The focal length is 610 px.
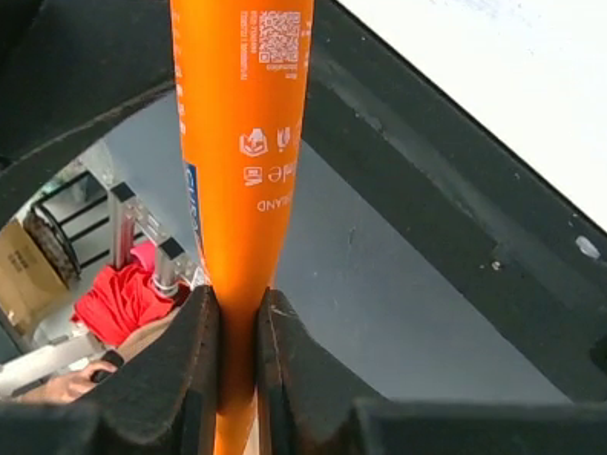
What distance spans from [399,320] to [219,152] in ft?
1.606

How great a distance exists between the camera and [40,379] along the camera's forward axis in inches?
42.55

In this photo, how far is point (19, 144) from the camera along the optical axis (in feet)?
0.540

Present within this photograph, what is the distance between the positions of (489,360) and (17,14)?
0.455m

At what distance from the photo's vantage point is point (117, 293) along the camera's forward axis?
1.055m

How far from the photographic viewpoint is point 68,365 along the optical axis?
1.093m

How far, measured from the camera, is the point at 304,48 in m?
0.119

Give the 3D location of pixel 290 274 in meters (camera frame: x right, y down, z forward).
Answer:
(-0.016, 0.054, 0.693)

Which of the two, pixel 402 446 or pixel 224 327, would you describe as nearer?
pixel 402 446

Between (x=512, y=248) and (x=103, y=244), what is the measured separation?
212.1cm

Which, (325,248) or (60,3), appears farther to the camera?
(325,248)

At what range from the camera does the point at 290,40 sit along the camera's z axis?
4.51 inches

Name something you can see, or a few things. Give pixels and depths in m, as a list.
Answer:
- orange toothpaste tube (230, 88): 0.114 m

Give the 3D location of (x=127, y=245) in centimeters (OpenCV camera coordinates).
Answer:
(-30.2, 3.2, 101.8)

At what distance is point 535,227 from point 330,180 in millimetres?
190

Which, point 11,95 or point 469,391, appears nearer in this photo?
point 11,95

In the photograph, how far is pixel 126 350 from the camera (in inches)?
37.72

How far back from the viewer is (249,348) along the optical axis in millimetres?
136
